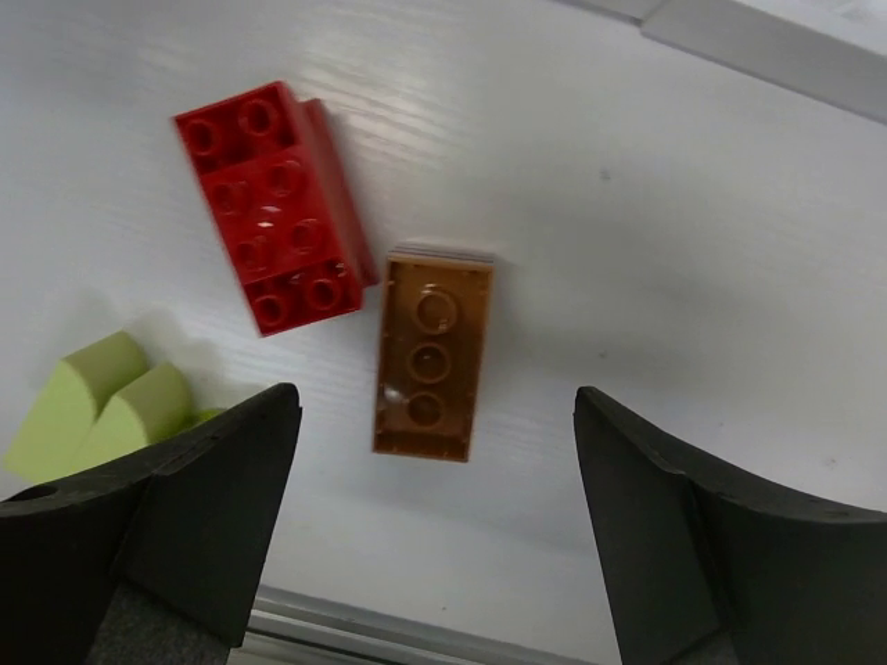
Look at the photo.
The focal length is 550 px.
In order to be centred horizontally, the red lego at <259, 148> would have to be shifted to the right.
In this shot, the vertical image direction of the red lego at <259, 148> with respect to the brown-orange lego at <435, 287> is up.
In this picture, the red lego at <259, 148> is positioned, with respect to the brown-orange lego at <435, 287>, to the left.
